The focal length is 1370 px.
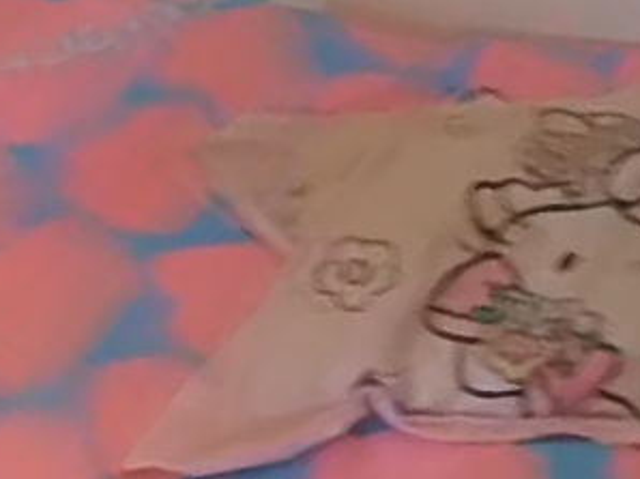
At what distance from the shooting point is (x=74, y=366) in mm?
765

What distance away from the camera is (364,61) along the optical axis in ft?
3.129

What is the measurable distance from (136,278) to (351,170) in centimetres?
13.9

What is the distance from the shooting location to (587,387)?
29.44 inches

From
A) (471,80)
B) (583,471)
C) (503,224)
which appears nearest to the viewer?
(583,471)

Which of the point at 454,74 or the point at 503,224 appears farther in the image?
the point at 454,74

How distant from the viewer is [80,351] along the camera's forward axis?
771mm

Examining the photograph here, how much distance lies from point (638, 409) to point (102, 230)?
0.330 metres

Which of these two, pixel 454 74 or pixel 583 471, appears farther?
pixel 454 74

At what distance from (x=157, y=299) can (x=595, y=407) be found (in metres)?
0.258

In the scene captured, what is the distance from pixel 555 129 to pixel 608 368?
175mm

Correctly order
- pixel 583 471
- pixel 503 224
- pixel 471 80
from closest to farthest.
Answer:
pixel 583 471
pixel 503 224
pixel 471 80

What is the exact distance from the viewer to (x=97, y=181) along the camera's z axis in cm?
87.2

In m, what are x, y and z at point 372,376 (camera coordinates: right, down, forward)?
(0.029, 0.074, 0.744)

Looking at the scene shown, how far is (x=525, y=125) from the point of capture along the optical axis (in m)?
0.846

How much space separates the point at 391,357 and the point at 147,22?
0.311 meters

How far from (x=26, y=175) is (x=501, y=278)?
306 millimetres

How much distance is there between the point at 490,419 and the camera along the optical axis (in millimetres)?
752

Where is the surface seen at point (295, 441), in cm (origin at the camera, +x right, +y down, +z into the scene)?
(-1.3, 10.7, 74.0)

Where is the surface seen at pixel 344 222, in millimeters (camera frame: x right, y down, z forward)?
(14, -10, 794)

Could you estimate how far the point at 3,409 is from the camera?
746mm

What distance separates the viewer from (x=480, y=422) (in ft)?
2.468

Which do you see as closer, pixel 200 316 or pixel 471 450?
pixel 471 450
